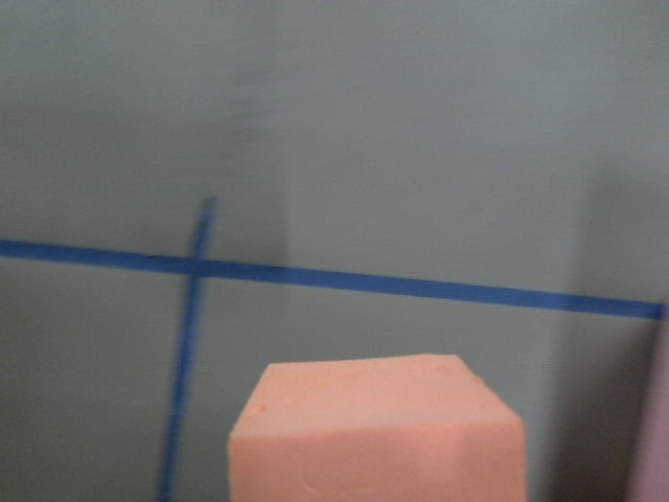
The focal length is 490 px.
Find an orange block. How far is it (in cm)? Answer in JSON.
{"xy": [389, 429], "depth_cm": 9.8}
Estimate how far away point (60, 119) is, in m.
0.273
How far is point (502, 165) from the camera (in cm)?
28.4
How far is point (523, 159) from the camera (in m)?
0.284
